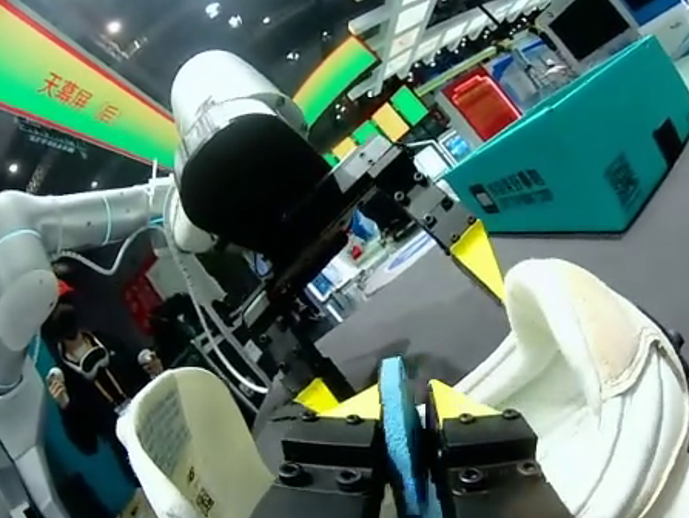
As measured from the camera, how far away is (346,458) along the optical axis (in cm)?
7.2

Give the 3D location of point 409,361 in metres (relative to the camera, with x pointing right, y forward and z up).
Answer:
(0.076, 0.379, -0.125)

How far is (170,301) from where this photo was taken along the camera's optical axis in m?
2.043

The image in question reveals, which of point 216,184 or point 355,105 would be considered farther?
point 355,105

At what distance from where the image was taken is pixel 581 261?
0.841 ft

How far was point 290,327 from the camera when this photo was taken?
17.8 centimetres

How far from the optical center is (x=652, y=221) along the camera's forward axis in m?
0.199

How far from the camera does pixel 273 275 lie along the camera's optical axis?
195 mm

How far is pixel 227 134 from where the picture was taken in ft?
0.428

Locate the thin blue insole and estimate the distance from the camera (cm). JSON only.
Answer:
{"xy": [398, 452], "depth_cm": 8.0}

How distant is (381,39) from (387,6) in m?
0.981

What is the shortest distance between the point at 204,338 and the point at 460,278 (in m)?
1.826

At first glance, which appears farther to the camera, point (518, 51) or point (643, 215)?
point (518, 51)

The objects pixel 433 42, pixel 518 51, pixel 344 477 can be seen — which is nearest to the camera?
pixel 344 477

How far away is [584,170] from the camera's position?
0.234m

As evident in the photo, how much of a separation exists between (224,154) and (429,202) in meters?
0.100

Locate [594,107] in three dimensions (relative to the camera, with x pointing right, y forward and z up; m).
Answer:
(0.228, 0.218, 0.150)
